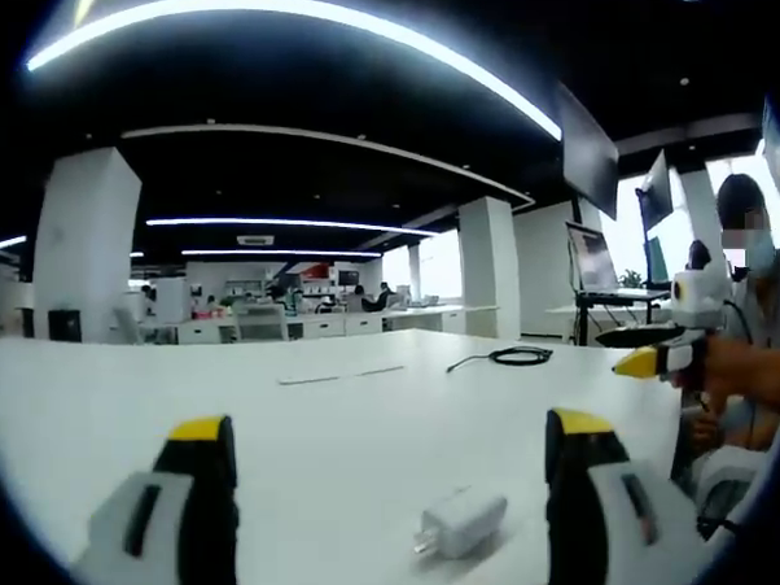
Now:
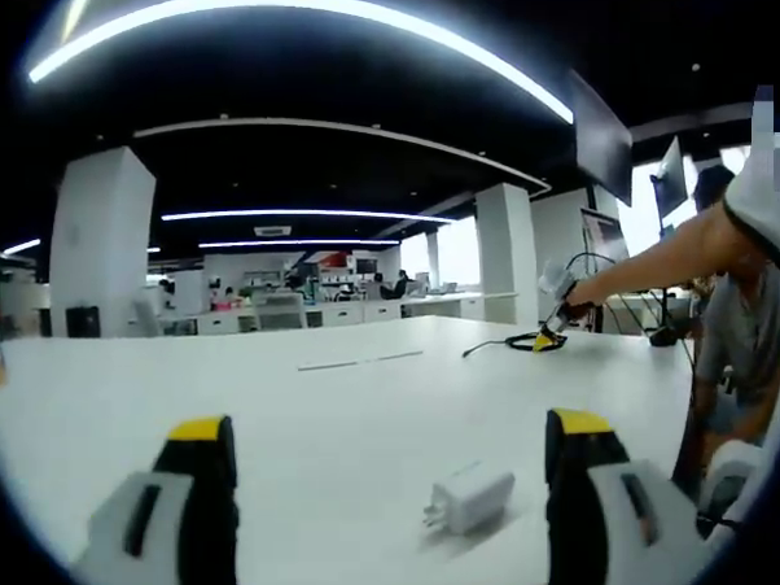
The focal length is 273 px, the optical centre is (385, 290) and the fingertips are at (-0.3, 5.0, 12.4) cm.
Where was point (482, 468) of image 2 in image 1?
[473, 492]
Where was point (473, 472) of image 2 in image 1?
[464, 497]
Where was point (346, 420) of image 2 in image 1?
[329, 441]
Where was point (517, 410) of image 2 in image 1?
[506, 428]
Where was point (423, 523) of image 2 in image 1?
[413, 548]
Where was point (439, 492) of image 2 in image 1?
[430, 518]
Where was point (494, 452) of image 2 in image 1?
[485, 473]
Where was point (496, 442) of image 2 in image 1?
[486, 462]
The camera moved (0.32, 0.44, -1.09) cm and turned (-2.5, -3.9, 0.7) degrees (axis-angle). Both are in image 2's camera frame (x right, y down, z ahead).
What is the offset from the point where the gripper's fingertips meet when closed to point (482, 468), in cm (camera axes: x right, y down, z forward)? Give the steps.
Match in image 1: (473, 492)
Lens distortion: too large to triangulate
Depth by eye ≈ 14.4 cm
Right of the camera ≈ 6.4 cm
Down from the camera ≈ 11.7 cm
From the fingertips = (right, down, depth) − fingertips = (6.4, 11.7, 14.4) − (-0.3, 5.0, 12.4) = (6.7, 6.7, 2.0) cm
Between the fingers? no
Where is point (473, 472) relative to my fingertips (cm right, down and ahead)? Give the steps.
Match in image 1: (464, 497)
Lens distortion: too large to triangulate
Depth by eye ≈ 14.1 cm
Right of the camera ≈ 5.7 cm
Down from the camera ≈ 11.8 cm
From the fingertips = (right, down, depth) − fingertips = (5.7, 11.8, 14.1) − (-0.3, 5.0, 12.4) = (6.0, 6.8, 1.7) cm
Between the fingers? no
